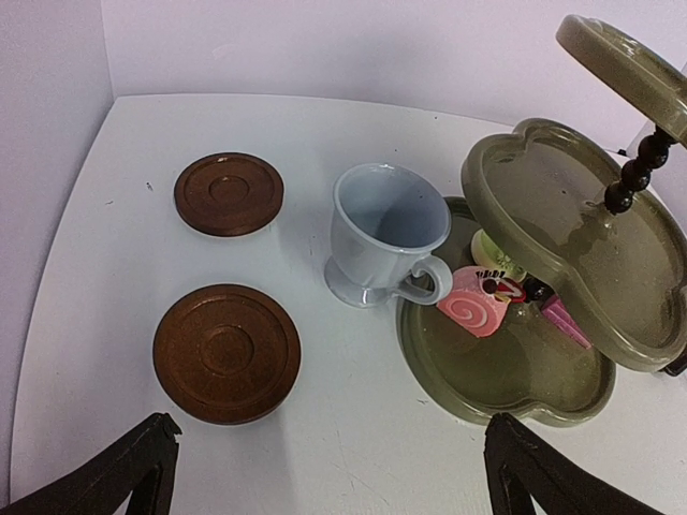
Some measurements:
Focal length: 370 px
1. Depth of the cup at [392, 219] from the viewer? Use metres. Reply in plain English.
Roughly 0.302 m.
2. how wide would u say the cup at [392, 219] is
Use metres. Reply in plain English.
roughly 0.082 m
